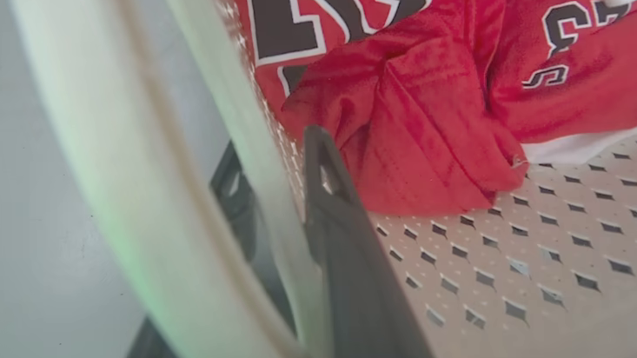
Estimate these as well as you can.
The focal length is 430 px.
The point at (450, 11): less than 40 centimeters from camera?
yes
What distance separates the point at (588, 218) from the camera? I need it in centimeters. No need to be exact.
18 centimeters
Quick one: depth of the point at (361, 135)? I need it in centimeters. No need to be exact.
21 centimeters
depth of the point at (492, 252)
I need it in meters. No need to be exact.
0.18 meters
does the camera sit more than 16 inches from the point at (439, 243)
no
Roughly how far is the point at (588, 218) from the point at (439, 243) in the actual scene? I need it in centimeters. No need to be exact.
6 centimeters
